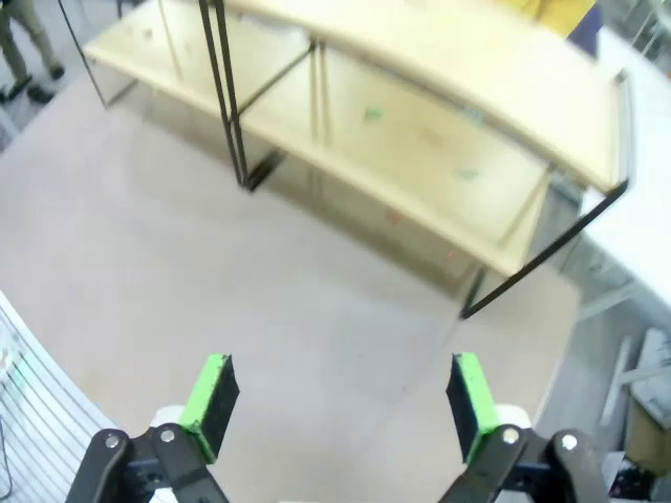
camera-to-shelves at pixel (419, 116) distance - 0.49m
viewer distance to the surface at (106, 323) - 0.50m
the surface at (131, 138) z-depth - 0.63m
the surface at (645, 122) vs the surface at (380, 375) depth delta - 0.31m
camera-to-surface at (570, 386) distance - 1.33m
depth reading for the surface at (300, 347) - 0.52m
camera range to the surface at (394, 165) - 0.45m
